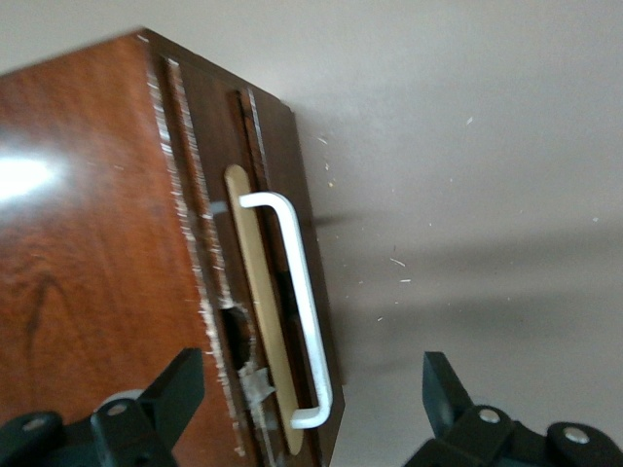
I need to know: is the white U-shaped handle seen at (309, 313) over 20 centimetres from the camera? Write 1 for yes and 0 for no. 1
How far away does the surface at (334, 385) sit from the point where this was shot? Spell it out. thirty-eight centimetres
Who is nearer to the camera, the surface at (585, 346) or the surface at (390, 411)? the surface at (585, 346)
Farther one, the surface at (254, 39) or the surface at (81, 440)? the surface at (254, 39)
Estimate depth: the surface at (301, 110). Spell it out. thirty-eight centimetres
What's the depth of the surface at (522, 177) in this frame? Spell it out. thirty-five centimetres
